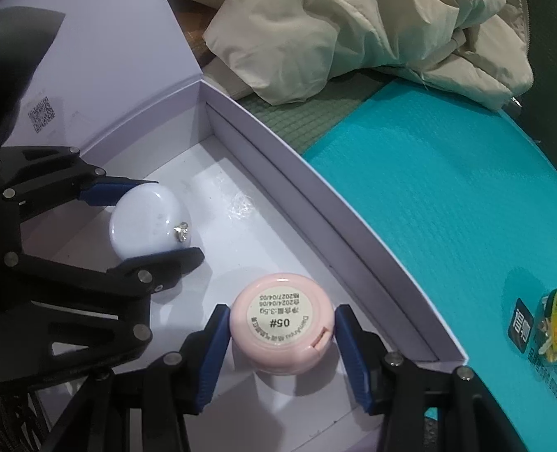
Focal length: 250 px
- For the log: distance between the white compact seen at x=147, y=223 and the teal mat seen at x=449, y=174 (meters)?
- Estimated: 0.231 meters.
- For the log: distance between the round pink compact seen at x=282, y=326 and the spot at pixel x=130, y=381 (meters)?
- Estimated: 0.062 meters.
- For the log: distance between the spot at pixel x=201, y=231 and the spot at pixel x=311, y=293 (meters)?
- Estimated: 0.086 meters.
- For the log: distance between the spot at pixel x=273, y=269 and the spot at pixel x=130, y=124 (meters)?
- Estimated: 0.134 meters.
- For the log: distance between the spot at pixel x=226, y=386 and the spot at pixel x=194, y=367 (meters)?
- Estimated: 0.062 meters.
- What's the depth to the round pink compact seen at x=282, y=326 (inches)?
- Around 3.7 inches.
